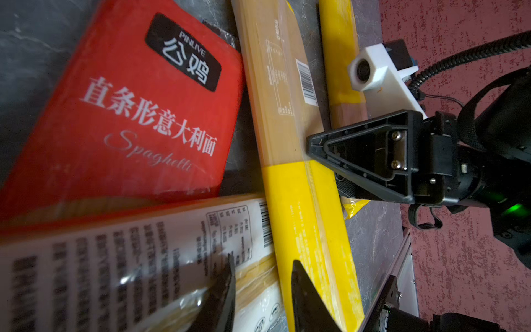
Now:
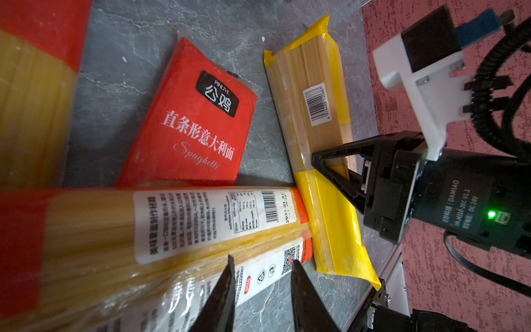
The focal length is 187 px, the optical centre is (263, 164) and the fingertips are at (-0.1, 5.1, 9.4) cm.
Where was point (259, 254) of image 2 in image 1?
[254, 298]
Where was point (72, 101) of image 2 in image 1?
out of view
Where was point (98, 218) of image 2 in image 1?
out of view
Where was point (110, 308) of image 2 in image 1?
out of view
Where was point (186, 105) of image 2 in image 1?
[128, 69]
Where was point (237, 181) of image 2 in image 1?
[224, 185]
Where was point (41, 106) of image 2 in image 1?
out of view
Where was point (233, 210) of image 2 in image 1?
[213, 244]
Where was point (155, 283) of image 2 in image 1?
out of view
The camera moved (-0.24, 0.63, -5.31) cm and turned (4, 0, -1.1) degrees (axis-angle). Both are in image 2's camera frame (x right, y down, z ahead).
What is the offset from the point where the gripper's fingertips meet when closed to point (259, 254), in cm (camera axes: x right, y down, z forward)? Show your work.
In image 1: (254, 298)
Lens distortion: small
Corrected for the turn = (254, 298) rotated by (-4, 0, 1.1) degrees = (251, 319)
Disparity in y = 319 - 254 = 65 px
Pixels from centre = 319 - 164 = 155 px
Depth = (focal length * move down - pixels from centre * move ahead) / disparity = (187 * 0.63 - 155 * (-5.31)) / 65 = (117.81 - (-823.05)) / 65 = 940.86 / 65 = 14.5 cm
Right of the camera ~ -0.3 cm
Down from the camera ~ 6.5 cm
Offset = (right, down, depth) - fingertips = (-0.3, 6.5, 14.5) - (-0.1, 5.1, 9.4) = (-0.2, 1.4, 5.1) cm
Between the fingers? no
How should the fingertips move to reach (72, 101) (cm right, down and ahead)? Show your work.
In image 1: out of view, so can't triangulate
Depth by eye ~ 10.9 cm
Right of the camera ~ -11.2 cm
Down from the camera ~ -3.5 cm
Offset = (right, down, depth) - fingertips = (-11.2, -3.5, 10.9) - (-0.1, 5.1, 9.4) = (-11.1, -8.6, 1.5) cm
Between the fingers? no
